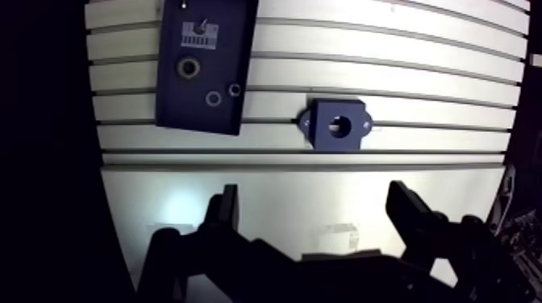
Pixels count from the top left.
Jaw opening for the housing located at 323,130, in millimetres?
81
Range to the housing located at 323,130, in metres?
0.451
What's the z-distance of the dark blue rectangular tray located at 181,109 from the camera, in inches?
17.6
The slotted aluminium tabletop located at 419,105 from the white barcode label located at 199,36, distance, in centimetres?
36.4
